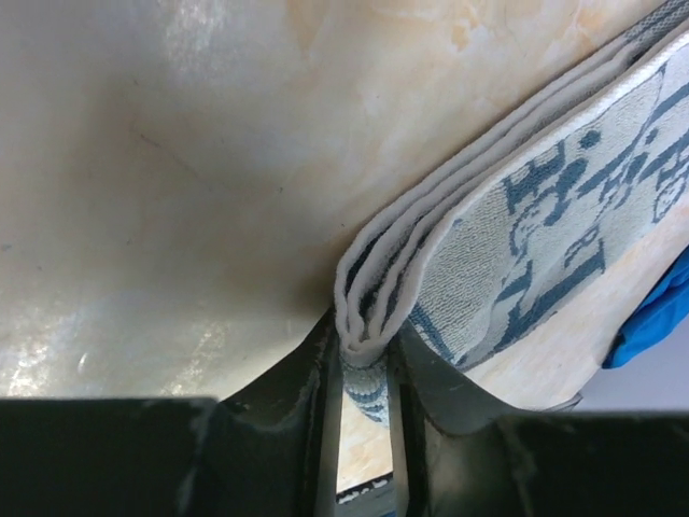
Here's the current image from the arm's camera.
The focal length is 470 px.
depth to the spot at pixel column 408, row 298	13.3 centimeters
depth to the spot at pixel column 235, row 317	12.4 centimeters
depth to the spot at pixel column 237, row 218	10.4 centimeters
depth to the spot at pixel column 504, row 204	14.8 centimeters
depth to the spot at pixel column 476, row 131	13.7 centimeters
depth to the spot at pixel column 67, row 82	6.9 centimeters
